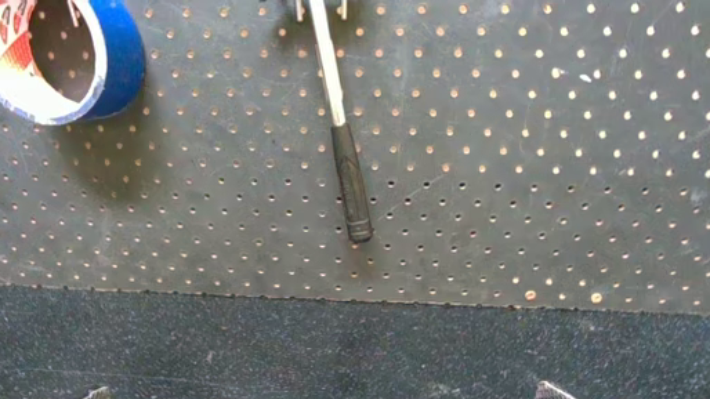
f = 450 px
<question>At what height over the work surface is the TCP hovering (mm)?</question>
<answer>152 mm.</answer>
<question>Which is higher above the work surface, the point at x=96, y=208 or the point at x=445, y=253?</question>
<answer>The point at x=96, y=208.</answer>
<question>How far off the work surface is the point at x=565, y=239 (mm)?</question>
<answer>62 mm.</answer>
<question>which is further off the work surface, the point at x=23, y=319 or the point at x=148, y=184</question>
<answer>The point at x=148, y=184.</answer>
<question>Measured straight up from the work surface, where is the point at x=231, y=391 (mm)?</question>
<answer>0 mm.</answer>
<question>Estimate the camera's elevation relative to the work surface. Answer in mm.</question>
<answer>229 mm.</answer>
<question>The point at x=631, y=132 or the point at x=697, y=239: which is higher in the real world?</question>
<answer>The point at x=631, y=132.</answer>
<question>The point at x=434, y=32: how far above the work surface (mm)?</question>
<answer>202 mm.</answer>
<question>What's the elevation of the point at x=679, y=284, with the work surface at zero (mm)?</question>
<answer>27 mm.</answer>
